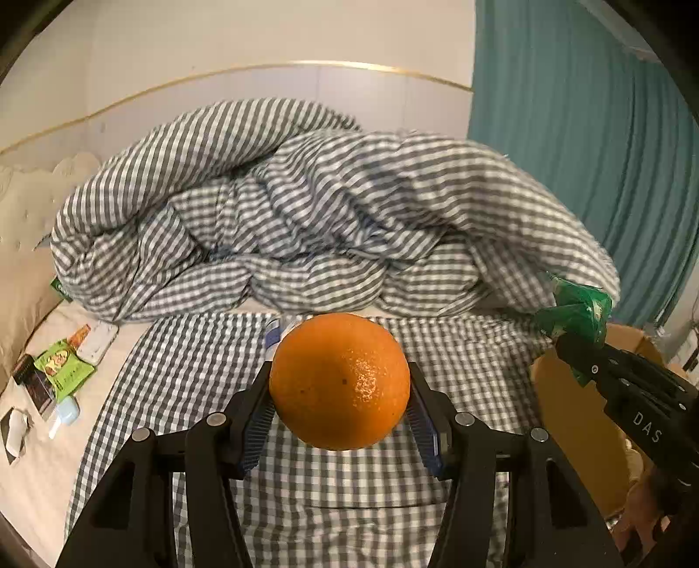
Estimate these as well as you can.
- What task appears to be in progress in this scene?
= Picking up items from the bed.
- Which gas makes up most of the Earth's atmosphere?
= Nitrogen makes up most of the Earth's atmosphere.
- What's the z-distance of point (390, 320) from the camera? Report lengths in cm.
= 48.1
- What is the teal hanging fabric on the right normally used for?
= It is normally used as a curtain to block light and provide privacy.
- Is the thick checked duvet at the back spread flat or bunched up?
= Bunched up.
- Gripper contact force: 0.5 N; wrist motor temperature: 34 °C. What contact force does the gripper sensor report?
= 0.5 N.
